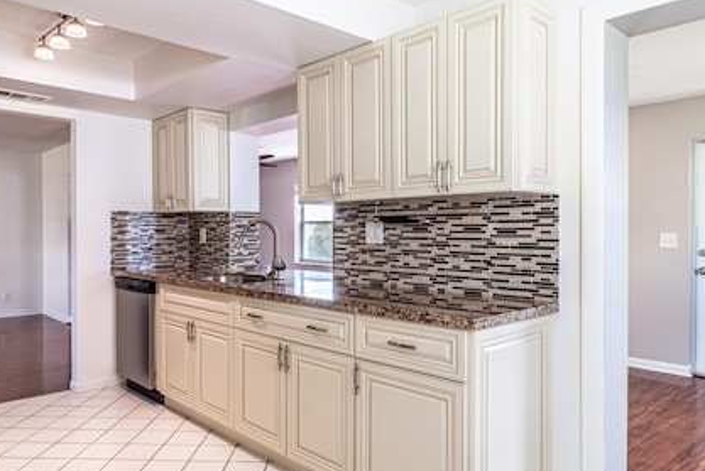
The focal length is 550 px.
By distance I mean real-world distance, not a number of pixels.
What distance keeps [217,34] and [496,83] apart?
1271 mm

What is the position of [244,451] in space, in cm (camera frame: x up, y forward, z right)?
(-117, 286, -58)

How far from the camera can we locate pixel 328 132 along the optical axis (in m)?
2.78

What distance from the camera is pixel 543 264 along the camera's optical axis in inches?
91.0

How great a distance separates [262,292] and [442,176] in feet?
3.36

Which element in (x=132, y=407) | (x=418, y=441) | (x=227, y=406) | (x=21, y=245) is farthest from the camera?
(x=21, y=245)

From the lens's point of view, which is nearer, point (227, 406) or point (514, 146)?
point (514, 146)

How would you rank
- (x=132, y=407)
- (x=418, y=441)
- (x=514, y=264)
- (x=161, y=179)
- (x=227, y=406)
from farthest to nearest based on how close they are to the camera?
(x=161, y=179) > (x=132, y=407) > (x=227, y=406) > (x=514, y=264) > (x=418, y=441)

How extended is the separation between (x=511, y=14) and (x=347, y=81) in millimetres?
862

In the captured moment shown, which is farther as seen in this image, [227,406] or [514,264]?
[227,406]

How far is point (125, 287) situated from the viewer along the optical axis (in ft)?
13.0

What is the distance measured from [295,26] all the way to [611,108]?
1348 mm

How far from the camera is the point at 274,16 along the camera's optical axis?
7.56 ft

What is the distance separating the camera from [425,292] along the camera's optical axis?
8.67ft

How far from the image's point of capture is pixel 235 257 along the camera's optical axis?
14.3ft

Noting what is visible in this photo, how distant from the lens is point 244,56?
285cm

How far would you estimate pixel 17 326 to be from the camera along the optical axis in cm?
663

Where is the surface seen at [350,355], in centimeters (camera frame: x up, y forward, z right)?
(-50, 223, -1)

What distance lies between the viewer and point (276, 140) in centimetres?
649

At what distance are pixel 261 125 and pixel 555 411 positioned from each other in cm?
289

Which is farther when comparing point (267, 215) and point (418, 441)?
point (267, 215)

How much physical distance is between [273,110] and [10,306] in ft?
19.1

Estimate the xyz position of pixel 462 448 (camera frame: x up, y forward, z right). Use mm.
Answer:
(-734, 1857, 376)
